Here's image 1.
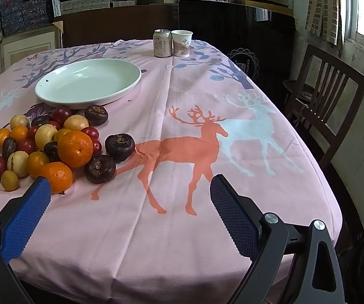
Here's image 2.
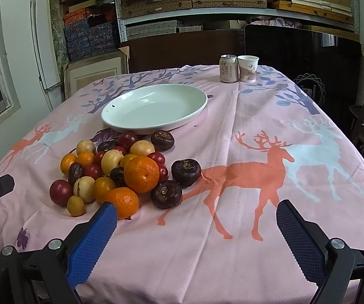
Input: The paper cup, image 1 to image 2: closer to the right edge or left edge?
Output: Right edge
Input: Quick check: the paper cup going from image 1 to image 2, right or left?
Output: Right
